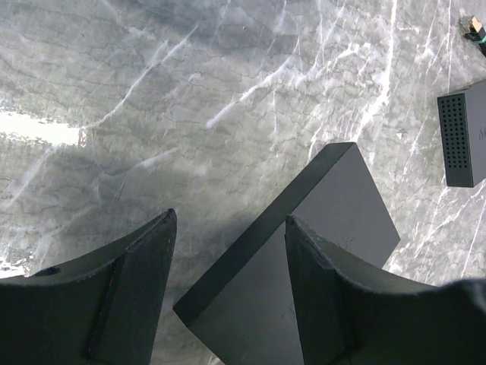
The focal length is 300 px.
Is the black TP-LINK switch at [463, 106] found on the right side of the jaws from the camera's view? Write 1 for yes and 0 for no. 1
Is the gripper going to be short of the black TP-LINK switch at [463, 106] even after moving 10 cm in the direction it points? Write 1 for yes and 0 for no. 1
